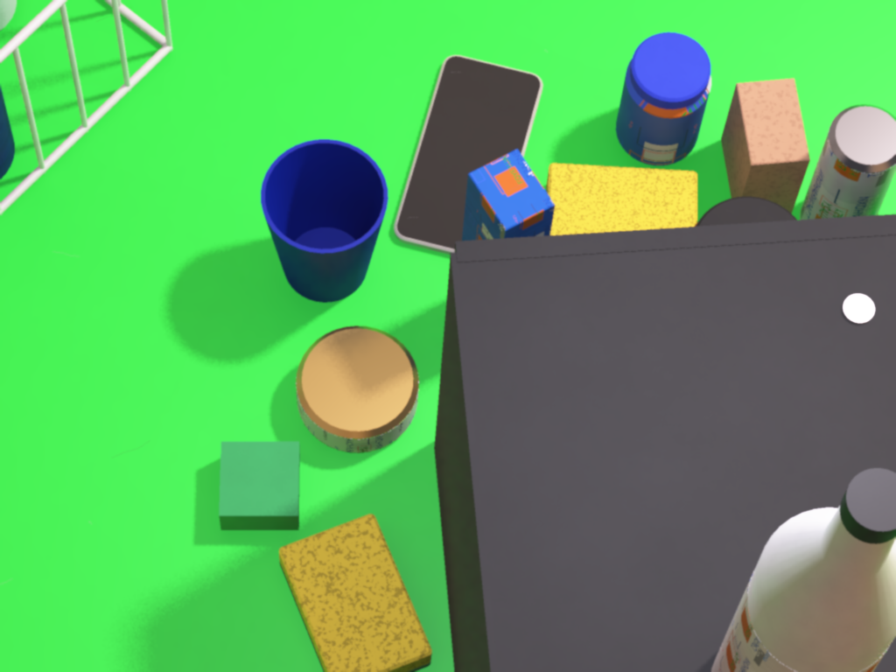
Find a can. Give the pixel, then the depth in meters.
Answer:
(357, 388), 1.815 meters

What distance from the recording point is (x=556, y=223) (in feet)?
6.145

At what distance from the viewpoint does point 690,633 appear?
145.9 centimetres

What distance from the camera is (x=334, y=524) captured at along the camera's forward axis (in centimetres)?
181.1

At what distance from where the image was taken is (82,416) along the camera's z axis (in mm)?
1837

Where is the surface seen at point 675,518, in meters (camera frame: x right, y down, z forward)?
(0.128, 0.103, 1.486)

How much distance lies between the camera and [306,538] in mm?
1778

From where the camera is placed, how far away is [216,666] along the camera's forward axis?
5.800ft

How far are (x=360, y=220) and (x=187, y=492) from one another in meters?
0.229

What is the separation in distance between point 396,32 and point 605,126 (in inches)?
6.78

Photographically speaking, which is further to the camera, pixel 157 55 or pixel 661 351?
pixel 157 55

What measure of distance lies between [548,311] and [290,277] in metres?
0.364

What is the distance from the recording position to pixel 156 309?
1872mm

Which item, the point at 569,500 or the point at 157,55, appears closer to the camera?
the point at 569,500

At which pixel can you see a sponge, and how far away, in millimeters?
(354, 600), 1760 millimeters

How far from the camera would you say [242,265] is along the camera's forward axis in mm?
1888

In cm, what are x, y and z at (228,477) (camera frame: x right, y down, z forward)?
(-14.9, 9.6, 179.1)

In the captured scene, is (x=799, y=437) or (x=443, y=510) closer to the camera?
(x=799, y=437)

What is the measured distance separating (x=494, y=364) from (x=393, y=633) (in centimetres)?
30.1
